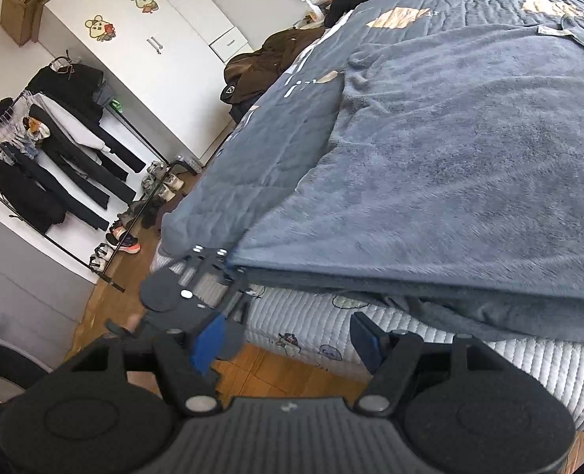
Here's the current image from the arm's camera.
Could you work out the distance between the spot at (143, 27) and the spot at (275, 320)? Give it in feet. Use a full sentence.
The straight-line distance between the spot at (143, 27) and the spot at (275, 320) is 7.1 ft.
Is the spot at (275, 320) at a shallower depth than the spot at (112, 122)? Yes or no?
yes
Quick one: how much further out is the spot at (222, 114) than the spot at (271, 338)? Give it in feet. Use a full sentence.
Subtracting the depth of the spot at (271, 338) from that of the spot at (222, 114) gives 5.6 ft.
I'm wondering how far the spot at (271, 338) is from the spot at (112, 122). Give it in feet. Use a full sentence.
Going straight from the spot at (112, 122) to the spot at (271, 338) covers 7.0 ft.
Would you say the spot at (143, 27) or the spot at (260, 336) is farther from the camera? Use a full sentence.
Of the spot at (143, 27) and the spot at (260, 336), the one sitting further away is the spot at (143, 27).
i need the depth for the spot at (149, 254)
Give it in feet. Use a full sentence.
The spot at (149, 254) has a depth from the camera of 5.7 ft.
